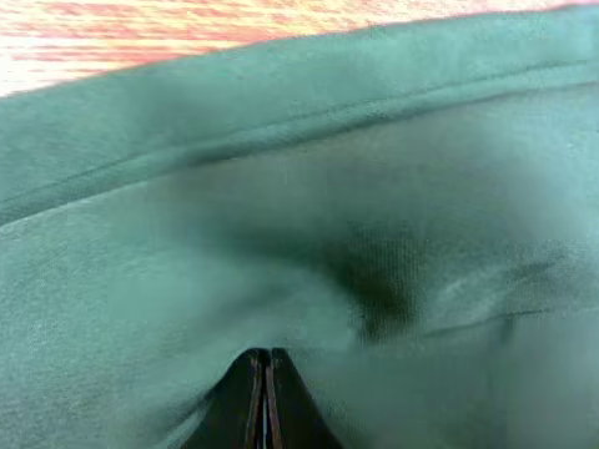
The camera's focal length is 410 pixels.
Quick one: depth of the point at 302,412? About 0.064 metres.
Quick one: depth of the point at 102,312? About 0.090 metres.
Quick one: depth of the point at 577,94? About 0.151 metres.
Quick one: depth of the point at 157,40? About 0.098 metres.
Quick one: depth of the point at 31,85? About 0.087 metres.
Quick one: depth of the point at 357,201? About 0.116 metres.
